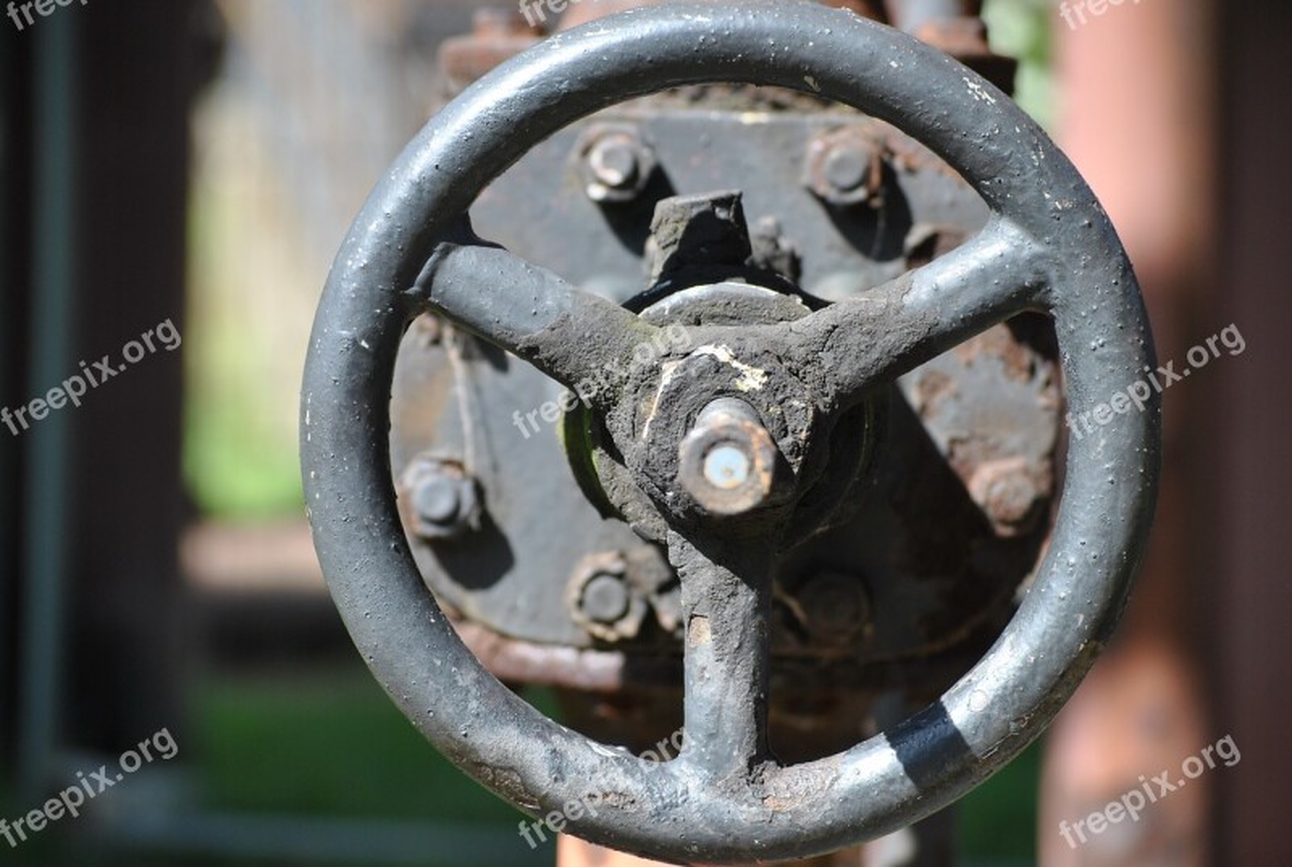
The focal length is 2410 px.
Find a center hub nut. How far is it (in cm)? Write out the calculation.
Pixel: (729, 459)
Endpoints: (725, 397), (729, 515)
Span in pixels = sqrt((729 - 725)^2 + (515 - 397)^2) = 118 px
Actual span ≈ 3.5 cm
Distance = focal length * actual span / span in pixels = 2410 * 3.5 / 118 = 71.5 cm
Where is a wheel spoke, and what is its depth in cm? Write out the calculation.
Pixel: (919, 314)
Endpoints: (800, 362), (1039, 252)
Span in pixels = sqrt((1039 - 800)^2 + (362 - 252)^2) = 263 px
Actual span ≈ 8.1 cm
Distance = focal length * actual span / span in pixels = 2410 * 8.1 / 263 = 74.2 cm
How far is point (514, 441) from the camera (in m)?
0.862
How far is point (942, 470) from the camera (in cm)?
85.7
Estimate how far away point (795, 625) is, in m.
0.841
